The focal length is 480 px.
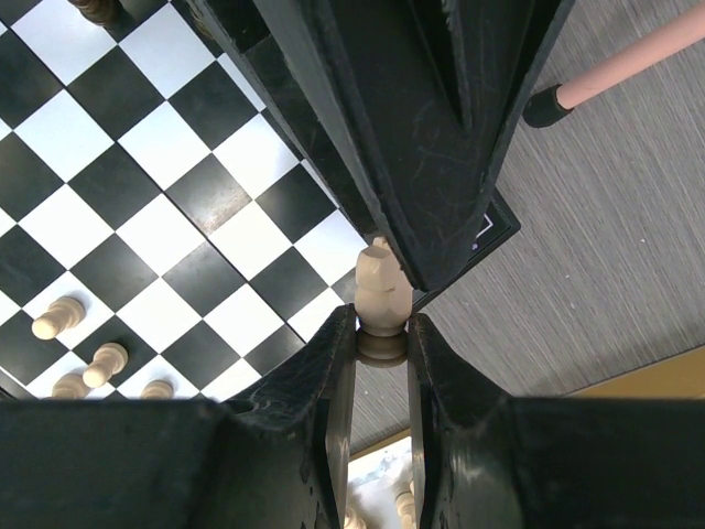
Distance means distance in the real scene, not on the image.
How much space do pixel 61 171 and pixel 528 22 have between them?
23.6 cm

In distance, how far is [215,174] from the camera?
252 mm

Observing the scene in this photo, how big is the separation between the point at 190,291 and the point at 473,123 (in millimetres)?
212

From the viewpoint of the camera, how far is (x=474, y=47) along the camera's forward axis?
79mm

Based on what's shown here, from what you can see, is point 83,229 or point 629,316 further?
point 629,316

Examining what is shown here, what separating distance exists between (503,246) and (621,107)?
4.41 inches

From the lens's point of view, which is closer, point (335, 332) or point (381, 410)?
point (335, 332)

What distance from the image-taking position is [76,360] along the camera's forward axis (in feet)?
0.882

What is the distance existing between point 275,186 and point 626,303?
0.811ft

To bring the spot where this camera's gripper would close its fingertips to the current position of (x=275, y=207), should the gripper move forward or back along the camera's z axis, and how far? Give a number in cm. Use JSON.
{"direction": "forward", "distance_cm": 11.0}

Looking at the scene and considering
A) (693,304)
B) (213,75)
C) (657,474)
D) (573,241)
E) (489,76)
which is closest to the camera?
(657,474)

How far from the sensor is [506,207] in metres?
0.275

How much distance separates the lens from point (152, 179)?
0.250 m

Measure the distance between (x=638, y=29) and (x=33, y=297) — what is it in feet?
1.218

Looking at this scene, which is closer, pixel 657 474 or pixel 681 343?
pixel 657 474

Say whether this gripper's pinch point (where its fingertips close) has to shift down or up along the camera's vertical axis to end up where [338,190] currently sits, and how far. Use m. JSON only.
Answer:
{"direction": "up", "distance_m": 0.038}

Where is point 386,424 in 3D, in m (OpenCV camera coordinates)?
(0.023, 0.107, 0.317)

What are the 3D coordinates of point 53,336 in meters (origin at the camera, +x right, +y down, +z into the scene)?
(-0.143, 0.035, 0.240)

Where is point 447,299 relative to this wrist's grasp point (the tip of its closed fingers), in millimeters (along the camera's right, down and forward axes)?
(52, 5, 151)

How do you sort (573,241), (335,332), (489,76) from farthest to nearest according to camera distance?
1. (573,241)
2. (335,332)
3. (489,76)

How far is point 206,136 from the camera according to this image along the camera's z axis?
247 mm

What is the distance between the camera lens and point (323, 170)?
13.1cm

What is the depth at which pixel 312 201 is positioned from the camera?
0.260 metres

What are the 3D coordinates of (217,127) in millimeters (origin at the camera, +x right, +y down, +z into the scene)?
(-68, -69, 247)

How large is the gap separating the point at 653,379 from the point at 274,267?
0.269 meters

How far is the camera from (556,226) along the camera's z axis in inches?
11.65

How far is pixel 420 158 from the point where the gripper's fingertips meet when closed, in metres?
0.072
